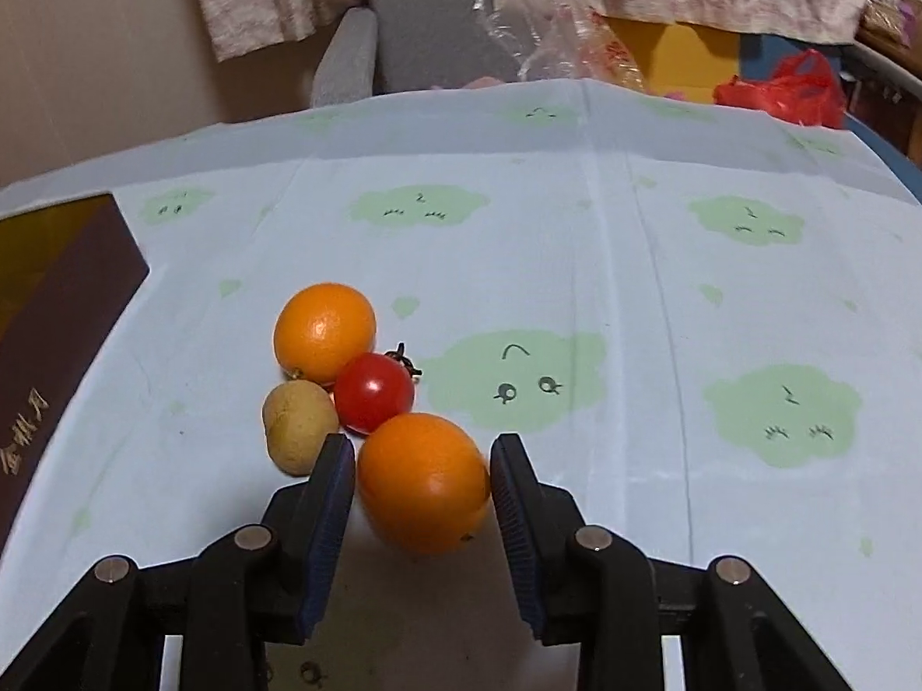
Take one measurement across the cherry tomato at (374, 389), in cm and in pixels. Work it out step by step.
True size: about 2.8 cm
Edge pixels: (337, 410), (414, 367)
Apparent size = sqrt((414 - 337)^2 + (410 - 367)^2) = 88 px
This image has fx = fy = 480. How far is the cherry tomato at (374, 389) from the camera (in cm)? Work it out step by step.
Distance from the camera = focal length * true size / apparent size = 480 * 2.8 / 88 = 15.3 cm
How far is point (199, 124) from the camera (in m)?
1.152
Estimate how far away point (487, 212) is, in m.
0.236
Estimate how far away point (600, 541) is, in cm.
7.4
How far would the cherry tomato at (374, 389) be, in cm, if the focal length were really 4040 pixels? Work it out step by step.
Distance from the camera = focal length * true size / apparent size = 4040 * 2.8 / 88 = 128.5 cm
